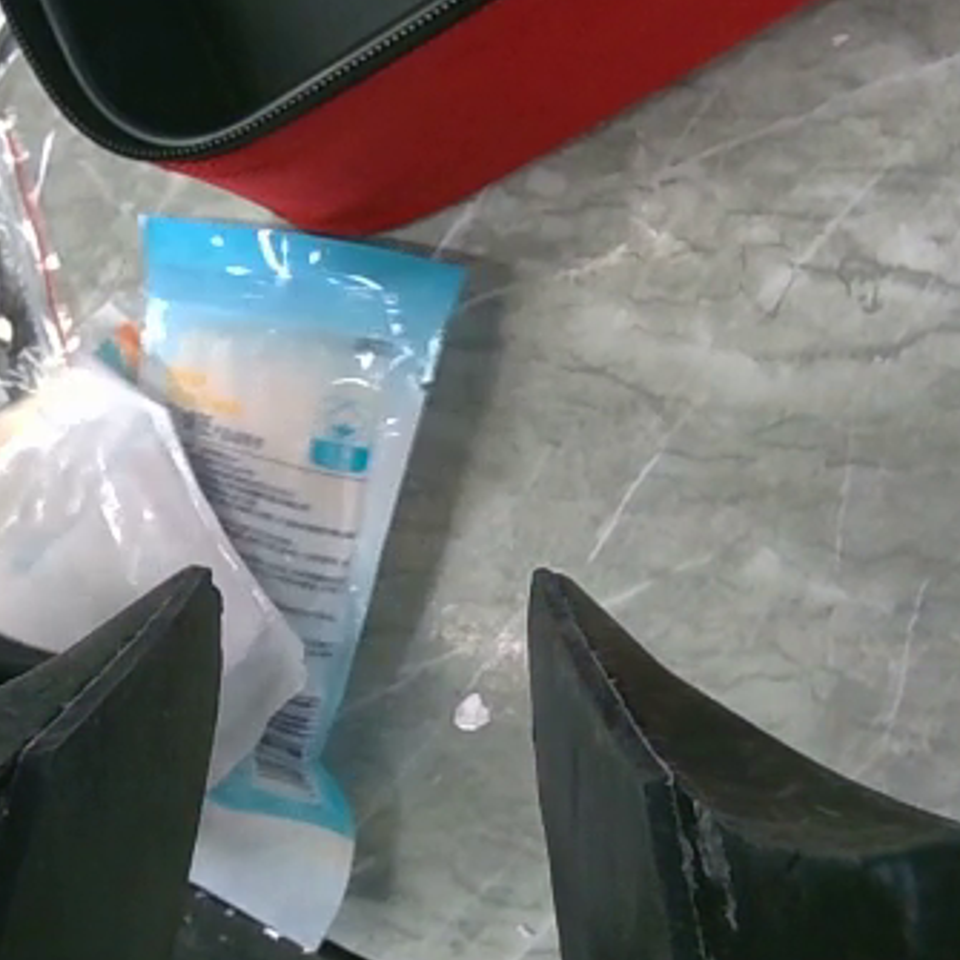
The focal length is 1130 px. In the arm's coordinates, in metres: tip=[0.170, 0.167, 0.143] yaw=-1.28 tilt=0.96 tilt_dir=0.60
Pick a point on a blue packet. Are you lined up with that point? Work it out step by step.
Blue packet: at (290, 345)
Going straight down, the gripper lands at: (613, 539)
Gap right in the image ≈ -0.082 m
Gap up in the image ≈ 0.050 m
Image right, in the arm's axes = (cos(yaw), sin(yaw)) = (cos(-1.28), sin(-1.28)) = (0.287, -0.958)
Image up, in the arm's axes = (-sin(yaw), cos(yaw)) = (0.958, 0.287)
Move = gap right × image right + gap up × image up = -0.082 × (0.287, -0.958) + 0.050 × (0.958, 0.287) = (0.024, 0.093) m
Target = tip + move = (0.170, 0.167) + (0.024, 0.093) = (0.194, 0.260) m
Distance to move = √(0.024² + 0.093²) = 0.096 m
Lined up (within 0.02 m)? 0.096 ≥ 0.02, so no
